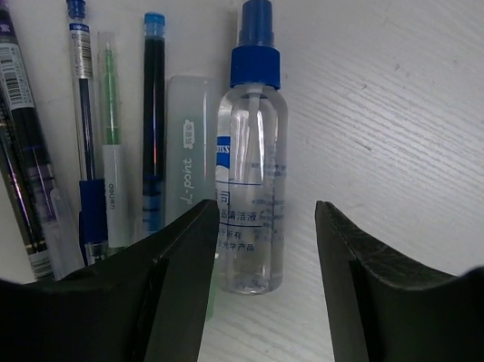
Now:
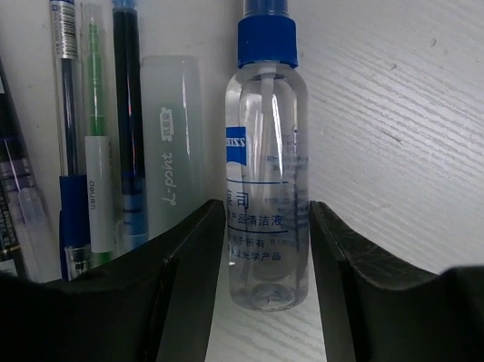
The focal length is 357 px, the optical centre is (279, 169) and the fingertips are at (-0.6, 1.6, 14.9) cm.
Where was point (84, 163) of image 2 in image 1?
[102, 169]
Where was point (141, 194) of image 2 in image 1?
[159, 195]
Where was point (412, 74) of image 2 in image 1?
[380, 93]
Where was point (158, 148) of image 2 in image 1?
[180, 154]
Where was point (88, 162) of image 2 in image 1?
[106, 168]
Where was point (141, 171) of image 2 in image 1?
[161, 174]
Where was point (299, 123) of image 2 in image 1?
[279, 136]
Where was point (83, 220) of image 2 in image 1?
[102, 219]
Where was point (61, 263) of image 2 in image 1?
[82, 257]
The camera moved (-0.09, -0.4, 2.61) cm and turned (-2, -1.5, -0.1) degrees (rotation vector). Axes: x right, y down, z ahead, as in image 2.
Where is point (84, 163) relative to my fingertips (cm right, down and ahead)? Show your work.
Same point in image 1: (102, 169)
Lens distortion: small
With the camera's turn undone = (102, 169) rotated by (2, 1.5, 0.1) degrees = (113, 156)
Disparity in x = 113 − 84 = 29 px
Pixels from centre = 113 − 279 = -166 px
Depth = (focal length × move right − pixels from centre × move ahead) ÷ disparity = (357 × (-0.09) − (-166) × 2.61) ÷ 29 = (-32.13 − (-433.26)) ÷ 29 = 401.13 ÷ 29 = 13.8 cm
Right of the camera = (x − centre x) × depth ÷ focal length = (84 − 279) × 13.8 ÷ 357 = -7.5 cm
Down from the camera = (y − centre y) × depth ÷ focal length = (163 − 169) × 13.8 ÷ 357 = -0.2 cm
Offset = (right, down, depth) − fingertips = (-7.5, -0.2, 13.8) − (-0.6, 1.6, 14.9) = (-6.9, -1.8, -1.1) cm
Is that point where the fingertips would close? no
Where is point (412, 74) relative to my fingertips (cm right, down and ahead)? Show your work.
Same point in image 1: (380, 93)
Lens distortion: small
With the camera's turn undone = (380, 93) rotated by (2, 1.5, 0.1) degrees = (391, 79)
Disparity in x = 391 − 412 = -21 px
Pixels from centre = 391 − 279 = 112 px
Depth = (focal length × move right − pixels from centre × move ahead) ÷ disparity = (357 × (-0.09) − 112 × 2.61) ÷ (-21) = (-32.13 − 292.32) ÷ (-21) = -324.45 ÷ (-21) = 15.4 cm
Right of the camera = (x − centre x) × depth ÷ focal length = (412 − 279) × 15.4 ÷ 357 = 5.7 cm
Down from the camera = (y − centre y) × depth ÷ focal length = (74 − 169) × 15.4 ÷ 357 = -4.1 cm
Offset = (right, down, depth) − fingertips = (5.7, -4.1, 15.4) − (-0.6, 1.6, 14.9) = (6.3, -5.7, 0.5) cm
Is that point where the fingertips would close? no
